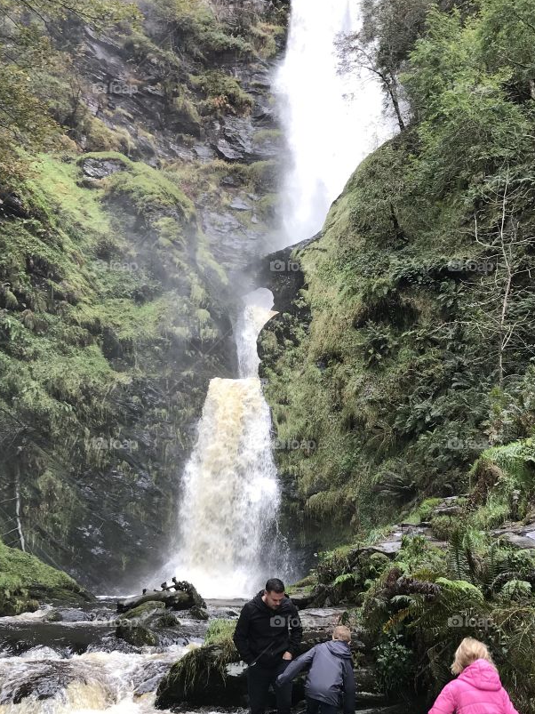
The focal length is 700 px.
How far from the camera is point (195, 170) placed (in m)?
35.7

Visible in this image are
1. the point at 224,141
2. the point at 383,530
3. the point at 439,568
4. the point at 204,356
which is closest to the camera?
the point at 439,568

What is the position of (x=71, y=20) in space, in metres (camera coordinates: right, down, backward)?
(-9.17, -15.73, -33.62)

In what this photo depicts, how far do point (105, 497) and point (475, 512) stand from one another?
13.9 meters

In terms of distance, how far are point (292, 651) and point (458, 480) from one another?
292 inches

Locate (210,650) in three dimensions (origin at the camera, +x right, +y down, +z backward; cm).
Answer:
(-66, 340, -791)

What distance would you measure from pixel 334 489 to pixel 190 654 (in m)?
10.2

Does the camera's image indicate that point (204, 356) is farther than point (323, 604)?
Yes

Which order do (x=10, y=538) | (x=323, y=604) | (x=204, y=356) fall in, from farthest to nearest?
(x=204, y=356) > (x=10, y=538) > (x=323, y=604)

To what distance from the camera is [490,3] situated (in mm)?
16083

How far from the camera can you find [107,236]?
1032 inches

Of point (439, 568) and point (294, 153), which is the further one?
point (294, 153)

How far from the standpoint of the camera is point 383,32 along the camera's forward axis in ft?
72.9

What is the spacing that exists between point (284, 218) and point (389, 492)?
23.1 metres

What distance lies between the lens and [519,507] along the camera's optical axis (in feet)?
28.9

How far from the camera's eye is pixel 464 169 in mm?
16822

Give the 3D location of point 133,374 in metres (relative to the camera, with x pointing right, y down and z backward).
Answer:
(-4.47, 0.62, -23.38)

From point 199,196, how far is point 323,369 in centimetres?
1754

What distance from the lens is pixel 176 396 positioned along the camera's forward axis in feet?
79.0

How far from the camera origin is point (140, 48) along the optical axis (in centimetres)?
3640

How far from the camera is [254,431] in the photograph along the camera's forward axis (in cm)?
2277

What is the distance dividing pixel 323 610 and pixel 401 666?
9.21 ft

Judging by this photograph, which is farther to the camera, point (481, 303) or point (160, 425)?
point (160, 425)
